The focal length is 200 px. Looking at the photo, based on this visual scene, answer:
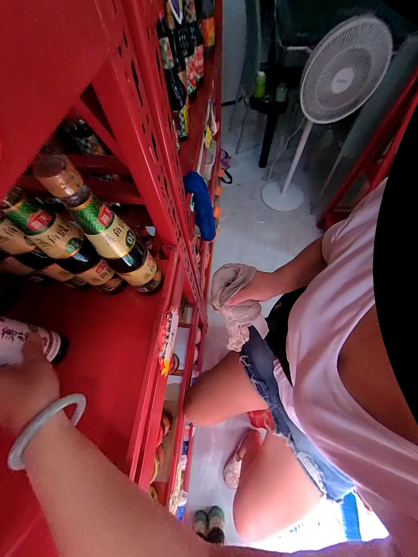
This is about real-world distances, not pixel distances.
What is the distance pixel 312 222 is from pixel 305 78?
94.2 centimetres

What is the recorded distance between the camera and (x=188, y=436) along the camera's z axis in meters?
0.849

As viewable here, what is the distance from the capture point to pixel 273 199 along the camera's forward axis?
1.665 metres

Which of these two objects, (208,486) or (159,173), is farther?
(208,486)

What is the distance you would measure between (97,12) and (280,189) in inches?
71.17

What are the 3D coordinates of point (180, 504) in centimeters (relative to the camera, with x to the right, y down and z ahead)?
(-10.4, 83.3, 72.6)

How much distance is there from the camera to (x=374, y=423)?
0.180 metres

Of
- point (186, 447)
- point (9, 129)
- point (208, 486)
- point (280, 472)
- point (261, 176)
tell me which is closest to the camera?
point (9, 129)

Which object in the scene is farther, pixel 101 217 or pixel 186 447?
pixel 186 447

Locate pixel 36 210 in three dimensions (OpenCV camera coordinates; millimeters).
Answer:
(-191, -75, 218)

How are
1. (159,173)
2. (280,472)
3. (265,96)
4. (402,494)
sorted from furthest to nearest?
(265,96)
(280,472)
(159,173)
(402,494)

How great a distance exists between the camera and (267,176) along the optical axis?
6.301 feet

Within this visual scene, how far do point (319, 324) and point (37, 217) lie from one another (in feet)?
1.222

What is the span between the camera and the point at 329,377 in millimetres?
235

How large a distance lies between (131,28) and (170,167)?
0.140 metres

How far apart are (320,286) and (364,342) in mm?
87

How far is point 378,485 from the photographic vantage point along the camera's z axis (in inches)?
6.51

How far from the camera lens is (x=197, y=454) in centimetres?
97.6

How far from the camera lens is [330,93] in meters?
0.978

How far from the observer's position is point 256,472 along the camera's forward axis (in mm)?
548

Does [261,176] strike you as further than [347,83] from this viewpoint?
Yes

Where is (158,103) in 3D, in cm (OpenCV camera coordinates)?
(-6.1, -21.1, 23.8)

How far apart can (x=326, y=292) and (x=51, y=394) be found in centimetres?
37.4
